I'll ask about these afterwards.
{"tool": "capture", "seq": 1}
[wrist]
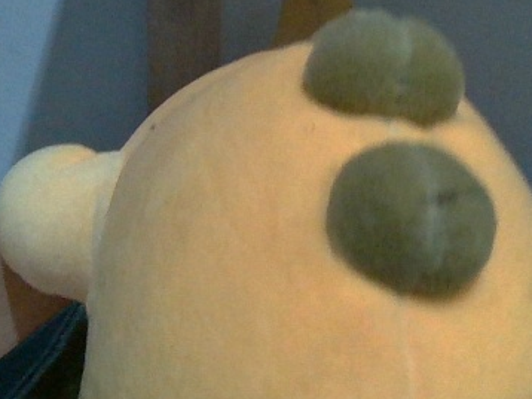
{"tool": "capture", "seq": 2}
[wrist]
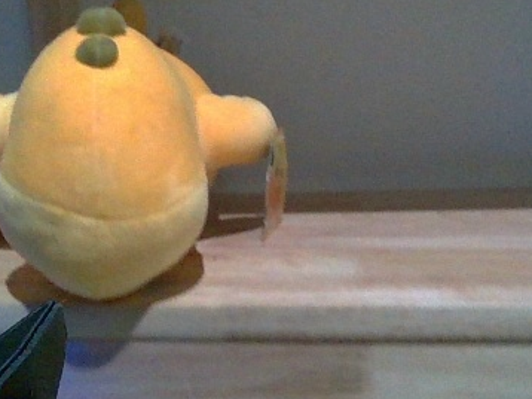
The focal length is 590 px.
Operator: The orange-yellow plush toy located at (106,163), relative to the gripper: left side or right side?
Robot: left
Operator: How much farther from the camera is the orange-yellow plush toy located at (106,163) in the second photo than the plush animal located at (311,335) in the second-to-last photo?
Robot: 17.6 cm
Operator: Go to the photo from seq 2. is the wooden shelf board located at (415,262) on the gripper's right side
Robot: yes
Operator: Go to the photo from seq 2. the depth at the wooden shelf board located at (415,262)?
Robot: ~31.5 cm
